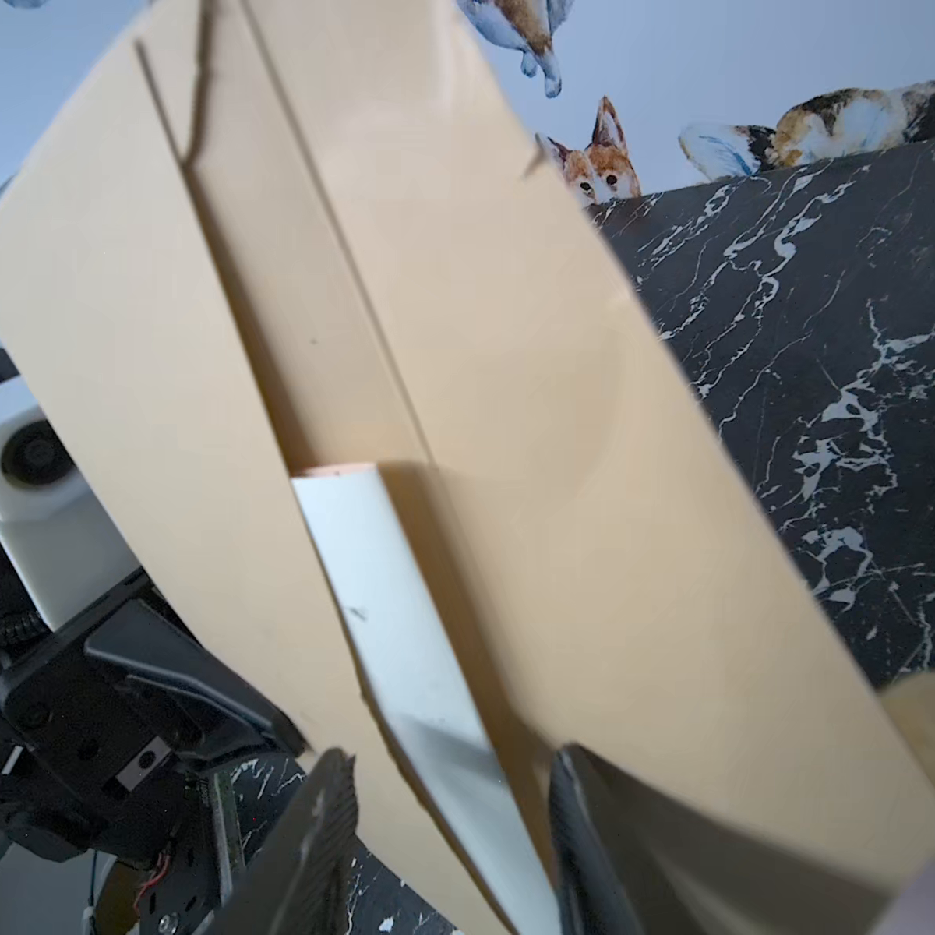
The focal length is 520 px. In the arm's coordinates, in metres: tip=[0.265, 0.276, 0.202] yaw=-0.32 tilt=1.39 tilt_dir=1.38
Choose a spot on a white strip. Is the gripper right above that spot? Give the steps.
White strip: pixel (401, 633)
Spot straight below the gripper: (478, 786)
Gap right in the picture: about 0.003 m
Gap up in the picture: about 0.014 m
Picture right, in the arm's axes = (cos(yaw), sin(yaw)) = (cos(-0.32), sin(-0.32)) = (0.949, -0.315)
Picture up, in the arm's axes = (-sin(yaw), cos(yaw)) = (0.315, 0.949)
Move = gap right * picture right + gap up * picture up = 0.003 * (0.949, -0.315) + 0.014 * (0.315, 0.949) = (0.007, 0.012) m
New position = tip + move = (0.265, 0.276) + (0.007, 0.012) = (0.272, 0.288) m
Distance to move = sqrt(0.007^2 + 0.012^2) = 0.014 m
Lined up (within 0.02 m)? 0.014 < 0.02, so yes
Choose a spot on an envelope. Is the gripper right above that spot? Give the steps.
Envelope: pixel (496, 325)
Spot straight below the gripper: (478, 786)
Gap right in the picture: about 0.046 m
Gap up in the picture: about 0.017 m
Picture right, in the arm's axes = (cos(yaw), sin(yaw)) = (cos(-0.32), sin(-0.32)) = (0.949, -0.315)
Picture up, in the arm's axes = (-sin(yaw), cos(yaw)) = (0.315, 0.949)
Move = gap right * picture right + gap up * picture up = 0.046 * (0.949, -0.315) + 0.017 * (0.315, 0.949) = (0.049, 0.002) m
New position = tip + move = (0.265, 0.276) + (0.049, 0.002) = (0.314, 0.278) m
Distance to move = sqrt(0.049^2 + 0.002^2) = 0.049 m
Lined up (within 0.02 m)? 0.049 >= 0.02, so no
